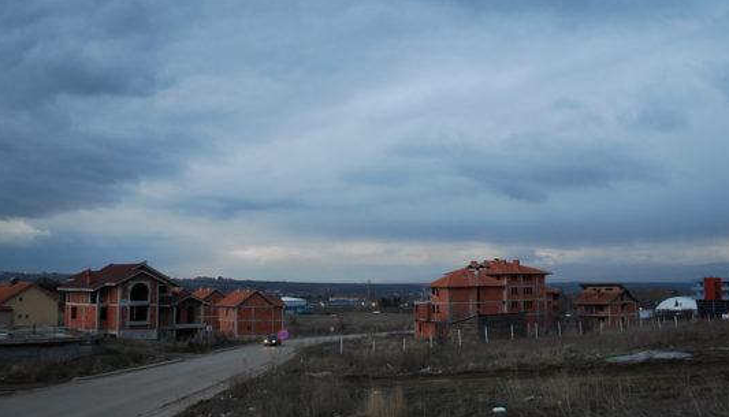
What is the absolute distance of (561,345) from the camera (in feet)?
114

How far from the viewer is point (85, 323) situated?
63.2 m

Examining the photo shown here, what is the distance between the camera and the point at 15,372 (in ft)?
103

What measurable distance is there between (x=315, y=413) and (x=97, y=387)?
1636 cm

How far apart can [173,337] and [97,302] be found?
8.86m

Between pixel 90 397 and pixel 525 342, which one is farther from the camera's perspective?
pixel 525 342

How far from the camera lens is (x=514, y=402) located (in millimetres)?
16388

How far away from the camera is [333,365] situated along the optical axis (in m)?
34.4

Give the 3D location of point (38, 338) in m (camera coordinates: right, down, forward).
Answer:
(-20.23, 8.06, 39.55)

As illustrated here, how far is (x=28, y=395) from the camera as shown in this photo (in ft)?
85.8

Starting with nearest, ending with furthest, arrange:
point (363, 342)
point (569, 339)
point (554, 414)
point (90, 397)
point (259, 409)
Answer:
point (554, 414) < point (259, 409) < point (90, 397) < point (569, 339) < point (363, 342)

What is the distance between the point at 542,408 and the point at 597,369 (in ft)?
33.6

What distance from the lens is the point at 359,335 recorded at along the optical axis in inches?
3111

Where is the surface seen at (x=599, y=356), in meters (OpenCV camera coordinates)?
(11.46, 7.18, 29.37)

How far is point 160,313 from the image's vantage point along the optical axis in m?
68.3

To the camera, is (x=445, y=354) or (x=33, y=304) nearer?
(x=445, y=354)

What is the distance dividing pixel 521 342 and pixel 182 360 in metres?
24.7

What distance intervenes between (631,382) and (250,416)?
38.4 feet

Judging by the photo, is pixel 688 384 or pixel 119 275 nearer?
pixel 688 384

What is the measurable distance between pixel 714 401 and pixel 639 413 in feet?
6.49

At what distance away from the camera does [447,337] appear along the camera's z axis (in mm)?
52753

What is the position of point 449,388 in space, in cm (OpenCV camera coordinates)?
(303, 637, 2170)

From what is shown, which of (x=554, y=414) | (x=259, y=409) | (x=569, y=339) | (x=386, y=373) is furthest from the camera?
(x=569, y=339)
